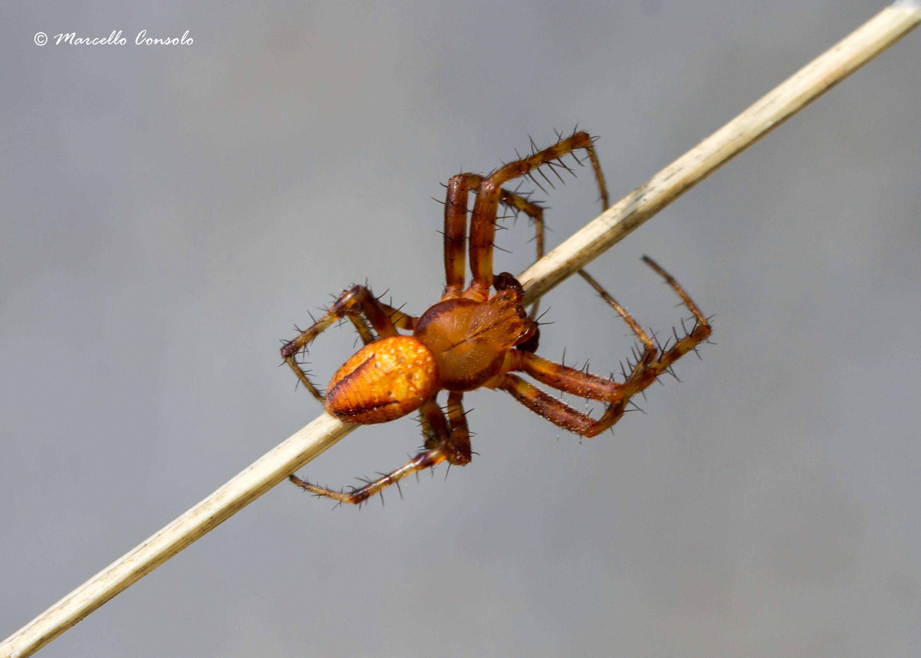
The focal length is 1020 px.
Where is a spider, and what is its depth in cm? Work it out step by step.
Pixel: (476, 338)
Opposite edges: (292, 475), (646, 257)
Size in pixels = √((646 − 292)² + (475 − 257)²) = 416 px
Real size ≈ 1.4 cm
Depth = focal length × real size ÷ size in pixels = 1020 × 1.4 ÷ 416 = 3.4 cm
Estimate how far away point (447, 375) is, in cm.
3.4
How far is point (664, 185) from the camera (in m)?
0.03
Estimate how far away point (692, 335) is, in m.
0.03
